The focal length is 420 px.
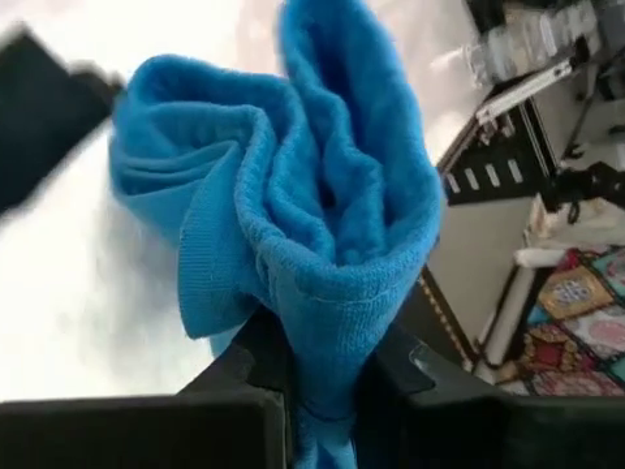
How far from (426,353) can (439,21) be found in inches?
26.60

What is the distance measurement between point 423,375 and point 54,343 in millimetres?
279

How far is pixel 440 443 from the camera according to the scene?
46 millimetres

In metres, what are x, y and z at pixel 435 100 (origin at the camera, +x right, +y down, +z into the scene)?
(0.174, -0.191, 0.620)

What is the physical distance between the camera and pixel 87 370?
0.277 m

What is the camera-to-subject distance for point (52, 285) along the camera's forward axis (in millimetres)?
266

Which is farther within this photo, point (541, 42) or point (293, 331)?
point (541, 42)

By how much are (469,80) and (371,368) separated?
718mm

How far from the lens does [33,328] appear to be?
0.256 metres

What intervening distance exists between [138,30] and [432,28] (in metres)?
0.453

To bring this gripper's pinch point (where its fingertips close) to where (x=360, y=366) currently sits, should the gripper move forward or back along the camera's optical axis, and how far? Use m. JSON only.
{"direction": "back", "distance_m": 0.036}

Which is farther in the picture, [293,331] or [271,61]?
[271,61]

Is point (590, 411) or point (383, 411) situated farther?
point (383, 411)

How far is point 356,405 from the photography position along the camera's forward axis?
0.256ft

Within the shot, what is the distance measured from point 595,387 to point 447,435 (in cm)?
281.3

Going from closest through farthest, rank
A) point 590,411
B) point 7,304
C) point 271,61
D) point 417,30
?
1. point 590,411
2. point 7,304
3. point 271,61
4. point 417,30

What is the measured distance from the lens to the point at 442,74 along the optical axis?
0.634m

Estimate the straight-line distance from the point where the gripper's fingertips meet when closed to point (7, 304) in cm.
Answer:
23.8

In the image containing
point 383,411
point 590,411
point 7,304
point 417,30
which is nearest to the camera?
point 590,411

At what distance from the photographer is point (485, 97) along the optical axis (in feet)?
2.410

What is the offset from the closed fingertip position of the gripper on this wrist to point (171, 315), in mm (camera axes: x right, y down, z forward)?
(-111, 43, 211)

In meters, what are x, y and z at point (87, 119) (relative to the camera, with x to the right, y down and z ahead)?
(-0.127, -0.065, 0.228)

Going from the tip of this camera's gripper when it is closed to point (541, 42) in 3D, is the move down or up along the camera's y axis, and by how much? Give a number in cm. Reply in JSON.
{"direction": "up", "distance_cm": 29.2}

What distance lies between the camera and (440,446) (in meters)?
0.046

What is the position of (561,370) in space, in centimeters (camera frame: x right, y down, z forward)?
(139.5, 76.6, 246.8)

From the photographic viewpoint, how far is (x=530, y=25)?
0.613 meters

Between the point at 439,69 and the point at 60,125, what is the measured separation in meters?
0.551
